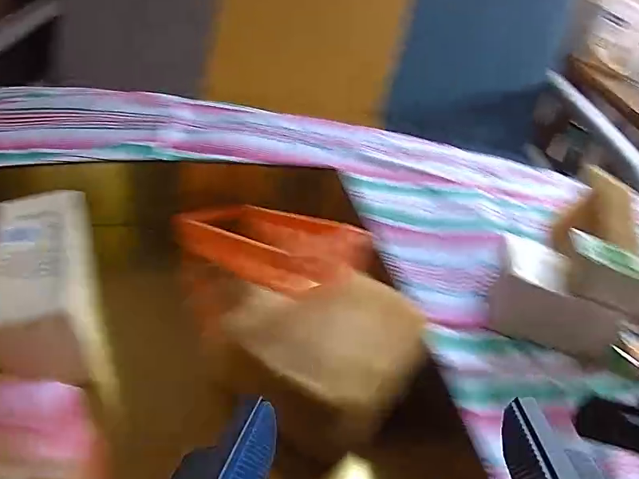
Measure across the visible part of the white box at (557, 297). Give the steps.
Actual size ≈ 5.8 cm
Edges: (543, 345), (567, 266)
Size in the image = √((567 − 543)² + (345 − 266)²) = 83 px
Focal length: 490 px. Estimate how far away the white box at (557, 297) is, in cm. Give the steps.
Depth = focal length × actual size / size in the image = 490 × 5.8 / 83 = 34.2 cm
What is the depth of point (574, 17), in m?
1.200
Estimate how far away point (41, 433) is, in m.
0.156
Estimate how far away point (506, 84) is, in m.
0.995
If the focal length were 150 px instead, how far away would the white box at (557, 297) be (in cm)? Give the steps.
Depth = focal length × actual size / size in the image = 150 × 5.8 / 83 = 10.5 cm
